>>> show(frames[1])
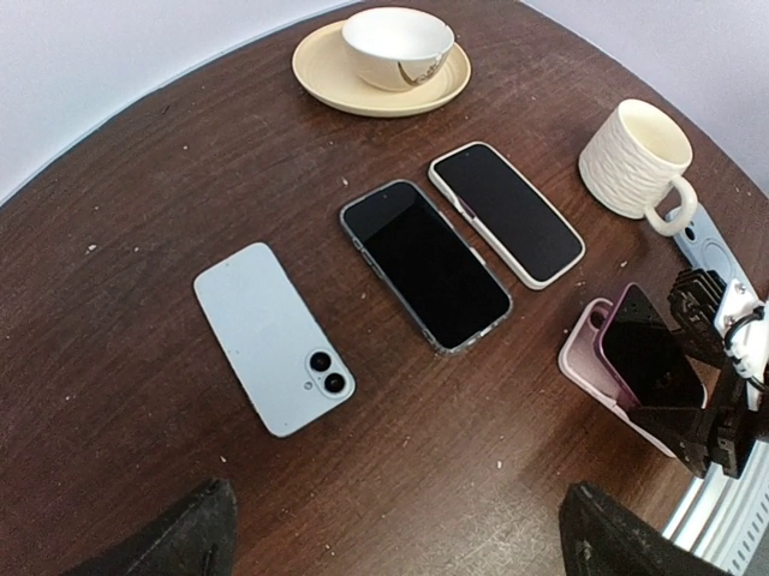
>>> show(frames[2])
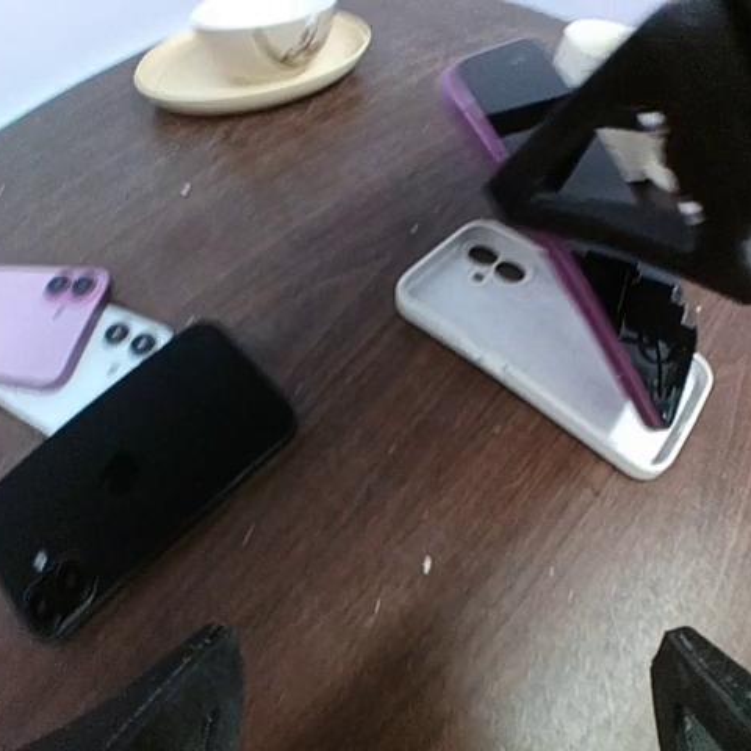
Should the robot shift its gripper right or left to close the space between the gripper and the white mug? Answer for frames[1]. Right.
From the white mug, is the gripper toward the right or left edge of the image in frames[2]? Right.
